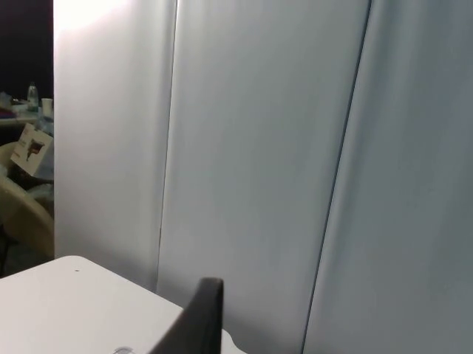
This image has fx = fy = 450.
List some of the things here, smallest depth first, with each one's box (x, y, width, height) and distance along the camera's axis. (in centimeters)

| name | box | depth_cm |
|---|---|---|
| grey partition panel | [304, 0, 169, 354] | 73.2 |
| grey partition panel | [157, 0, 210, 354] | 80.5 |
| grey partition panel | [54, 0, 122, 289] | 102.0 |
| beige plastic chair | [0, 177, 54, 80] | 193.3 |
| white cardboard box | [11, 124, 43, 56] | 203.7 |
| clear plastic bottle | [35, 98, 19, 38] | 215.5 |
| white cup | [41, 98, 13, 20] | 247.4 |
| clear plastic bottle | [27, 82, 11, 30] | 268.5 |

